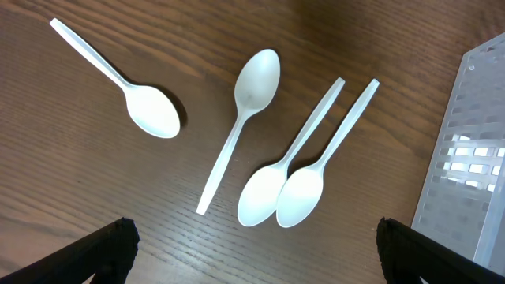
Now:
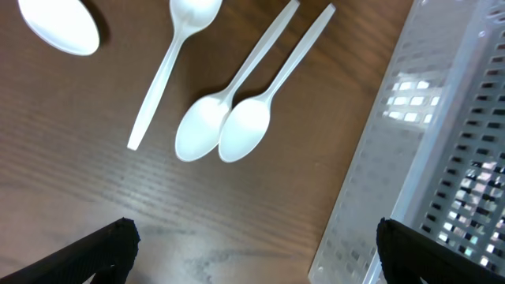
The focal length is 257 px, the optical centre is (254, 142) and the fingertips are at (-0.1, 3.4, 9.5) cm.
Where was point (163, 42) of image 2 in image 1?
[228, 123]
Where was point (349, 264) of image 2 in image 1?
out of view
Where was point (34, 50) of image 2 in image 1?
[132, 135]
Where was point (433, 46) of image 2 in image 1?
[487, 113]
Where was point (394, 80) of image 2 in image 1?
[449, 145]
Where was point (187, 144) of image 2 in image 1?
[247, 211]
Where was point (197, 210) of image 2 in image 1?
[256, 273]
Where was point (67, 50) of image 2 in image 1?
[156, 135]
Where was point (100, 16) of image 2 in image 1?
[180, 105]
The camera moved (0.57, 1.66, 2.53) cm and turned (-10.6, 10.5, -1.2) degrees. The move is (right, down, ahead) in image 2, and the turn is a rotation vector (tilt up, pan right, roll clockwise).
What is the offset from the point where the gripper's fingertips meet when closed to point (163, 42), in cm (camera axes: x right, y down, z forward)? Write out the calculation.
Same point in image 1: (228, 123)
Lens distortion: small
Without the rotation = (228, 123) rotated by (10.6, -10.5, 1.2) degrees = (178, 71)
Disparity in y = 71 - 42 = 29 px
Pixels from centre = 71 - 142 = -71 px
Depth = (focal length × move down - pixels from centre × move ahead) / disparity = (257 × 1.66 - (-71) × 2.53) / 29 = (426.62 - (-179.63)) / 29 = 606.25 / 29 = 20.9 cm
Right of the camera = (x - centre x) × depth / focal length = (163 - 254) × 20.9 / 257 = -7.4 cm
Down from the camera = (y - centre y) × depth / focal length = (42 - 142) × 20.9 / 257 = -8.1 cm
From the fingertips = (right, down, depth) - fingertips = (-7.4, -8.1, 20.9) - (-0.1, 3.4, 9.5) = (-7.3, -11.5, 11.4) cm
If I closed now, would that point be between the fingertips? no
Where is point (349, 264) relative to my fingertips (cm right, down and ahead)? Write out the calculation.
Same point in image 1: out of view, so can't triangulate
Estimated depth ≈ 21.2 cm
Right of the camera ≈ 8.0 cm
Down from the camera ≈ 10.2 cm
From the fingertips = (right, down, depth) - fingertips = (8.0, 10.2, 21.2) - (-0.1, 3.4, 9.5) = (8.1, 6.8, 11.7) cm
If I closed now, would that point be between the fingertips? no
